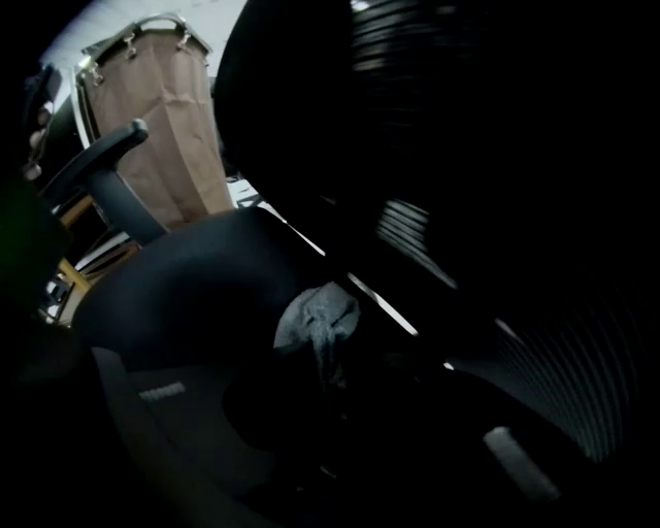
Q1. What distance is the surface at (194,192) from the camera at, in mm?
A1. 368 mm

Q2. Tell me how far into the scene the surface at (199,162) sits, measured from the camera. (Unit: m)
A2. 0.360 m

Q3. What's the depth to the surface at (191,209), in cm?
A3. 40.8 cm

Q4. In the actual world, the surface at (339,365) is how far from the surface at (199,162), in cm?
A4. 64.7 cm

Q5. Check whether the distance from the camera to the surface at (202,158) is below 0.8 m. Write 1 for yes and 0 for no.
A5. 1

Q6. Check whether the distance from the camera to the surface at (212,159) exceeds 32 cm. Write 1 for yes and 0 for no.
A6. 1

